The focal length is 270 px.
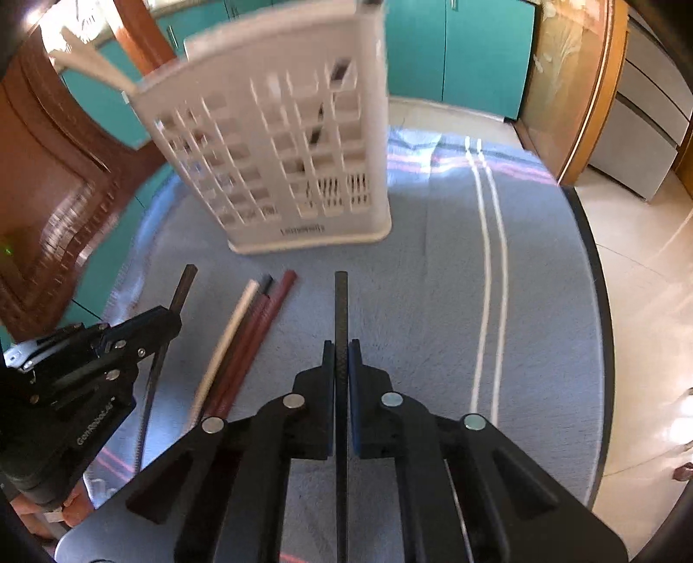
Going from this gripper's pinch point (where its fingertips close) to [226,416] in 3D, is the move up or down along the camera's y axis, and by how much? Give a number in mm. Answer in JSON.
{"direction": "down", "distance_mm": 49}

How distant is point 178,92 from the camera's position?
9.0 centimetres

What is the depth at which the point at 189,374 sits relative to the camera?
0.16m

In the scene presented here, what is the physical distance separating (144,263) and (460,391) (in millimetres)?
279

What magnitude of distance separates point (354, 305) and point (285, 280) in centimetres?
5.2

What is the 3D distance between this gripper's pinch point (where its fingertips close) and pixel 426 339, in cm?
5.3

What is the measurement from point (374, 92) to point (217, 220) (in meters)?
0.14

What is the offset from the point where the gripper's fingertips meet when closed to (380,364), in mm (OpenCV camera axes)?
(21, 12, 19)

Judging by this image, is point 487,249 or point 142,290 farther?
point 142,290

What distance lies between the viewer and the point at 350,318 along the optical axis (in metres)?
0.17

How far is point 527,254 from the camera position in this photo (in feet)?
0.53

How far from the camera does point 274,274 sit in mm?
192

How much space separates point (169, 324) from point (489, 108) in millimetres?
1567

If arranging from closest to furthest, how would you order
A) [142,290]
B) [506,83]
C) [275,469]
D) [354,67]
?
[275,469] < [354,67] < [142,290] < [506,83]

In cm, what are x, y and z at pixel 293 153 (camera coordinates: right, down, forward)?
(-2.8, -7.0, 13.5)

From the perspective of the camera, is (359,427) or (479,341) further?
(479,341)

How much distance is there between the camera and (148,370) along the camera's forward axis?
6.21 inches

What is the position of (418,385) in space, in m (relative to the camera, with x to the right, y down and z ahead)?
(0.042, 0.059, 0.138)

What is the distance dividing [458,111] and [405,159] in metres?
1.31

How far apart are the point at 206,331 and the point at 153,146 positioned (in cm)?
19.5

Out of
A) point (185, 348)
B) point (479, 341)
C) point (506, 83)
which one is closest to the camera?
point (479, 341)

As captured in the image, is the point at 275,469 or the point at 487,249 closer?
the point at 275,469

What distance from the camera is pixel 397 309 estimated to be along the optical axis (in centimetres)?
16.4

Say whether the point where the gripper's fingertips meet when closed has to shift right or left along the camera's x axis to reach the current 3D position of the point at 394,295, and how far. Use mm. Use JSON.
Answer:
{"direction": "right", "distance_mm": 31}

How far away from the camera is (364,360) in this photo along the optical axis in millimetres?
152

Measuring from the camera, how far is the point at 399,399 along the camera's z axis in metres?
0.08

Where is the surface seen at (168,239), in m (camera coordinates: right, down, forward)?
(-0.168, -0.039, 0.214)
